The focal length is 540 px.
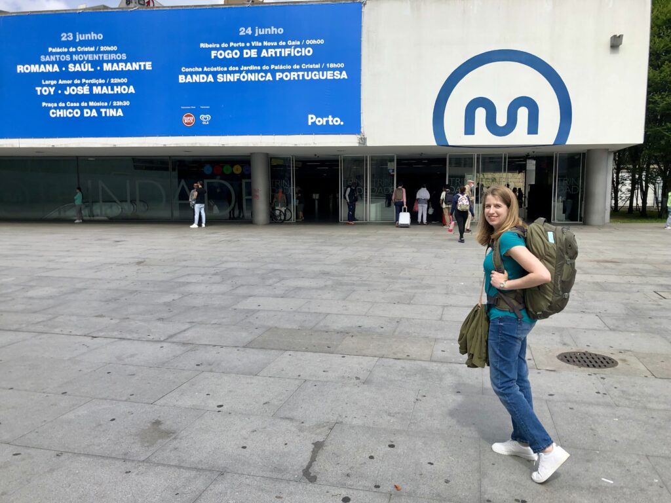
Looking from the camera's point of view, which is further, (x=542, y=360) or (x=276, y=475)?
(x=542, y=360)

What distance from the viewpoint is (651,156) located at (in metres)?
28.2

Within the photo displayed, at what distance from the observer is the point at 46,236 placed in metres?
17.1

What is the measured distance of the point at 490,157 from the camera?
21.3 meters

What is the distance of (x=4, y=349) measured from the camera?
5492mm

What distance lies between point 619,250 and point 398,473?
12.0 meters

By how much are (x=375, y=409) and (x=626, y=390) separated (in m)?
2.08

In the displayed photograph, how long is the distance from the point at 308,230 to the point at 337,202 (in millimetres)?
8805

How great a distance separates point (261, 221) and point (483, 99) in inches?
375

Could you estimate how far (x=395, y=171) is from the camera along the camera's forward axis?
21891 millimetres

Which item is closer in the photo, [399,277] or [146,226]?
[399,277]

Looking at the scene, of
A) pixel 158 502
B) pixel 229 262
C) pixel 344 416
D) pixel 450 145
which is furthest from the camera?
pixel 450 145

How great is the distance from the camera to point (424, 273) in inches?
388

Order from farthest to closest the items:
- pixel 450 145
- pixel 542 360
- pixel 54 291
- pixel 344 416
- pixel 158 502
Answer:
pixel 450 145
pixel 54 291
pixel 542 360
pixel 344 416
pixel 158 502

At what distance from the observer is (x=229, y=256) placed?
12.1 m

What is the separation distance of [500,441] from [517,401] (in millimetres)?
597

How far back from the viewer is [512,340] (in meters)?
3.03

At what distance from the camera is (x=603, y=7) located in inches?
680

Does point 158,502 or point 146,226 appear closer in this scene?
point 158,502

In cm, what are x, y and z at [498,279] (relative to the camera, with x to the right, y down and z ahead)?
(90, 15, 295)

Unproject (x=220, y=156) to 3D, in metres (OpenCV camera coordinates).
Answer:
(-4.86, -4.01, 22.75)

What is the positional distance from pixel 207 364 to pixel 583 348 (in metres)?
3.73

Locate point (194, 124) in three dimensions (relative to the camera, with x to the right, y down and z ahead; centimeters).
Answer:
(-500, -449, 1905)
